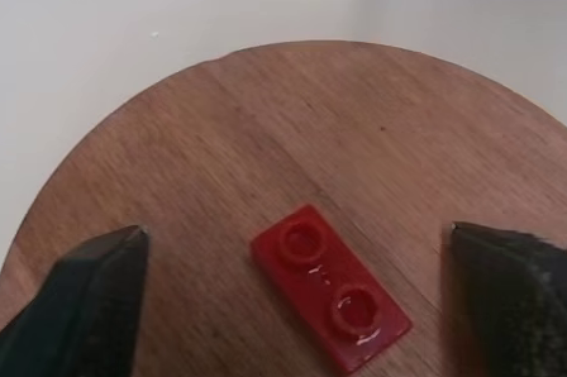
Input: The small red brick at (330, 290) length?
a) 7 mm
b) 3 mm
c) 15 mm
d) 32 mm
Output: d
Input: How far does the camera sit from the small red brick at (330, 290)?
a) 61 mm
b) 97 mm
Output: b
